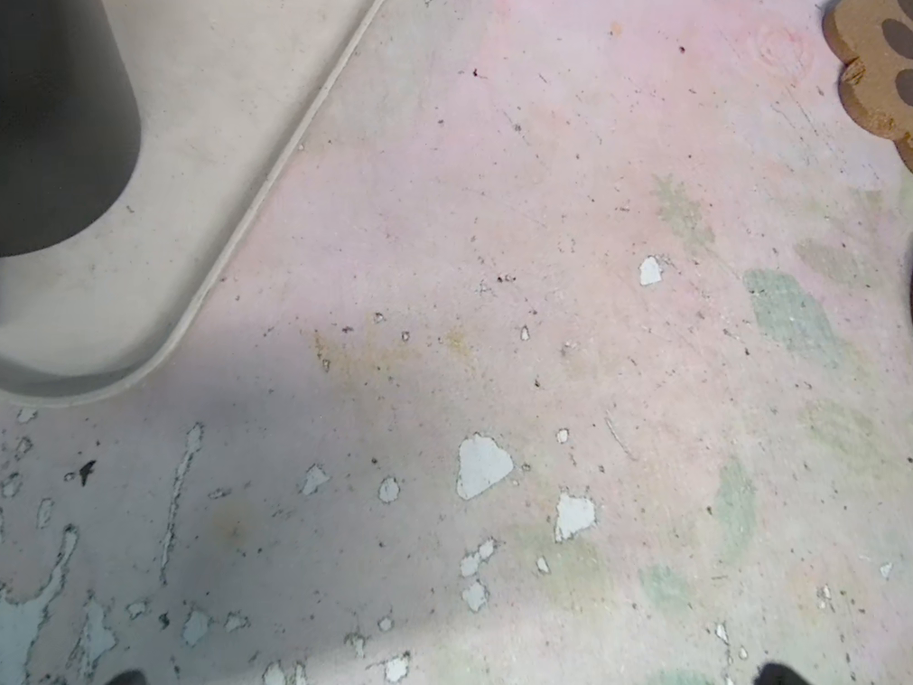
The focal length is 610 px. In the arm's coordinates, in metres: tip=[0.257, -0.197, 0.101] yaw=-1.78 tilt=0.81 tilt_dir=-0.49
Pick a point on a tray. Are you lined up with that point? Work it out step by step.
Tray: pixel (238, 34)
Where the gripper would land if lowered vertically: (363, 607)
Error right in the picture ≈ -0.052 m
Error up in the picture ≈ 0.175 m
Picture right, in the arm's axes = (cos(yaw), sin(yaw)) = (cos(-1.78), sin(-1.78)) = (-0.208, -0.978)
Picture up, in the arm's axes = (-sin(yaw), cos(yaw)) = (0.978, -0.208)
Move = error right * picture right + error up * picture up = -0.052 * (-0.208, -0.978) + 0.175 * (0.978, -0.208) = (0.182, 0.014) m
Goal = tip + move = (0.257, -0.197) + (0.182, 0.014) = (0.439, -0.183) m
Distance to move = sqrt(0.182^2 + 0.014^2) = 0.183 m
Lined up (within 0.02 m)? 0.183 >= 0.02, so no
